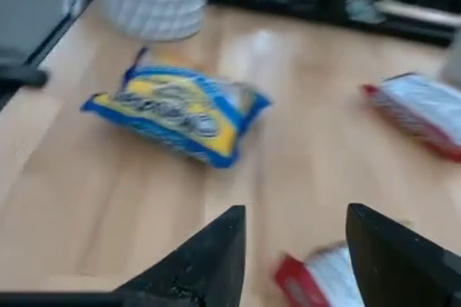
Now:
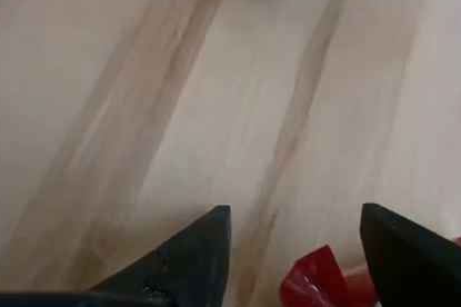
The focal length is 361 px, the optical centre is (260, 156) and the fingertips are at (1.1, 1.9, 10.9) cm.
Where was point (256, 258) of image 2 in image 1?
[258, 266]
